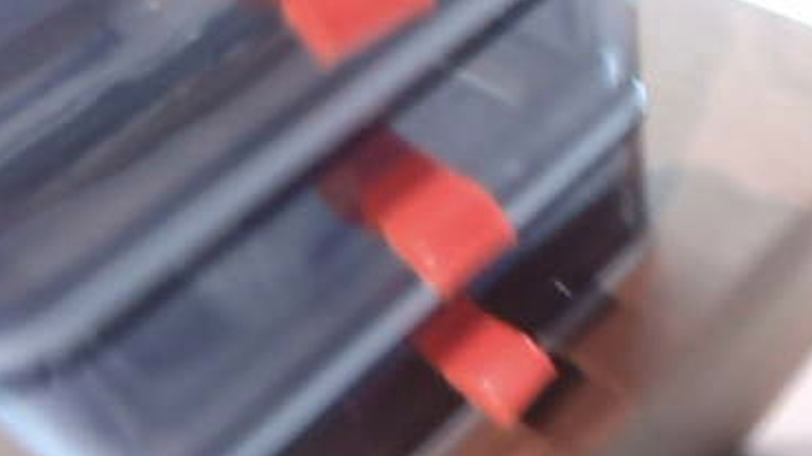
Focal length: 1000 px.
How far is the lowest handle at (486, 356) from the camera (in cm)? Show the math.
Physical size ≈ 1.6 cm
Opposite edges: (458, 390), (511, 328)
Size in pixels = √((511 - 458)² + (390 - 328)²) = 82 px
Depth = focal length × physical size / size in pixels = 1000 × 1.6 / 82 = 19.5 cm
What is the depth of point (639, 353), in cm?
22.2
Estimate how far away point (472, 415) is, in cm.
21.7
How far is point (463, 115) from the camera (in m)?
0.166
